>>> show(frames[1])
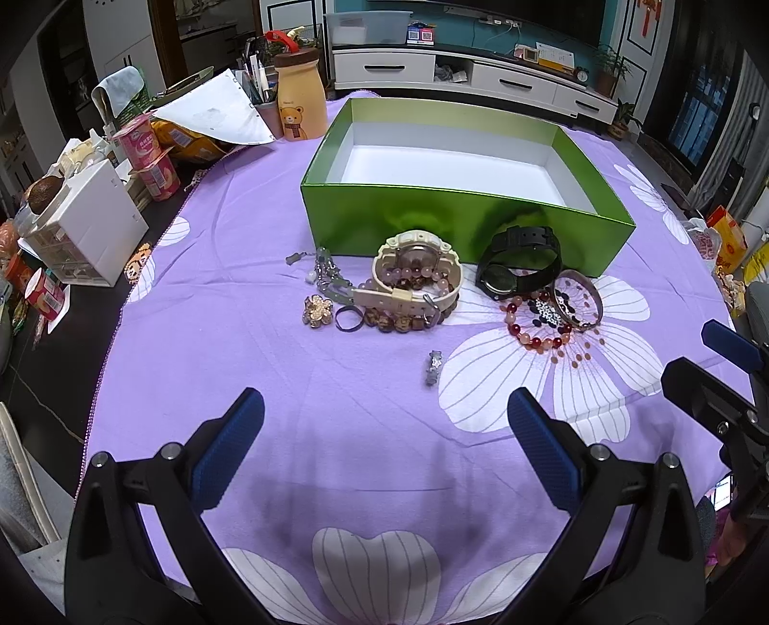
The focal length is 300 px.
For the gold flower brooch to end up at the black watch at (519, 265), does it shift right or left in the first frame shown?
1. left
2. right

2. right

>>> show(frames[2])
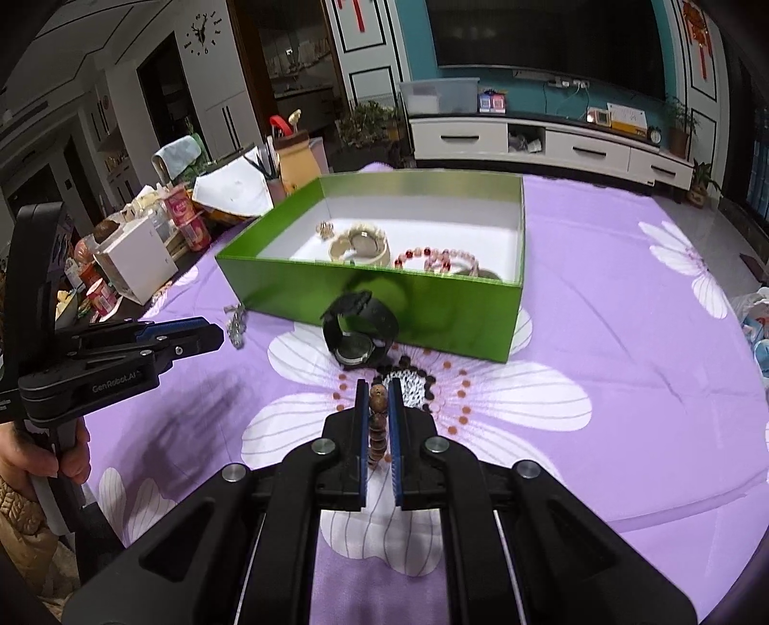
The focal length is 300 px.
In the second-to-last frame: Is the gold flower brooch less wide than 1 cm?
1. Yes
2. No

2. No

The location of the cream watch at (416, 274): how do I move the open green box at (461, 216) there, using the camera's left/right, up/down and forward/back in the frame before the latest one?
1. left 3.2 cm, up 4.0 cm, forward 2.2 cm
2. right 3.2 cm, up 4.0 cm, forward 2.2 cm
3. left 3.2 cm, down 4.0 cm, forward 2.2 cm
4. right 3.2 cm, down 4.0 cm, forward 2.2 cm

3. left 3.2 cm, down 4.0 cm, forward 2.2 cm

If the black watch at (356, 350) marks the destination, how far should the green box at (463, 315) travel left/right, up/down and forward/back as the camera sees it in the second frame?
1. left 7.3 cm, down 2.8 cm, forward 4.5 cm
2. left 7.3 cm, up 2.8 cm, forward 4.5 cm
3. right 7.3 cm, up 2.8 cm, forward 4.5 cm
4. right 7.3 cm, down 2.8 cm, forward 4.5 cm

1. left 7.3 cm, down 2.8 cm, forward 4.5 cm

